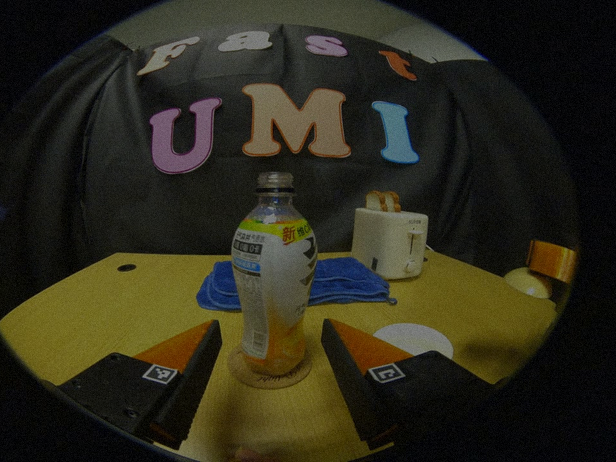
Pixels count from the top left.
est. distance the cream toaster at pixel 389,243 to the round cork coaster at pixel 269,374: 14 in
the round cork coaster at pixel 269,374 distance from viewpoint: 6 in
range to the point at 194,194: 22 in
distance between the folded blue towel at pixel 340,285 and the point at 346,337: 9 in
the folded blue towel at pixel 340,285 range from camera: 13 in
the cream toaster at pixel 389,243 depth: 16 in
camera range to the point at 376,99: 25 in
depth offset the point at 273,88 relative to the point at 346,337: 16 in
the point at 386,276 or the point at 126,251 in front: the point at 386,276
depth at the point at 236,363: 6 in
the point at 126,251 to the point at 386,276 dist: 31 in
